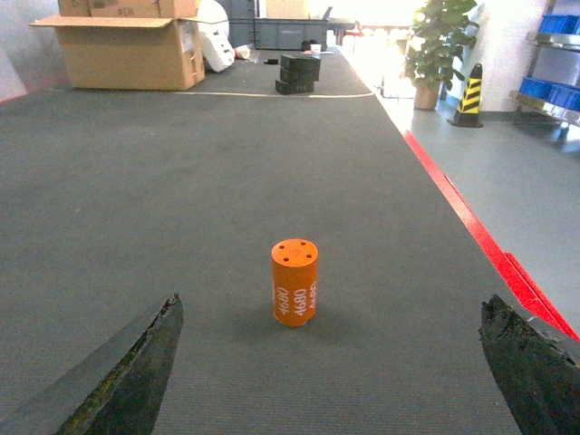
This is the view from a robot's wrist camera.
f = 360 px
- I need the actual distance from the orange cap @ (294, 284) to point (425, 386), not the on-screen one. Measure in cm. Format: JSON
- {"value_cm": 14.6}
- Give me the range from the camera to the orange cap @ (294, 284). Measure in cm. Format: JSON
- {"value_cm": 34.3}
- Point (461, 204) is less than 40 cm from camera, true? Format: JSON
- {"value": false}
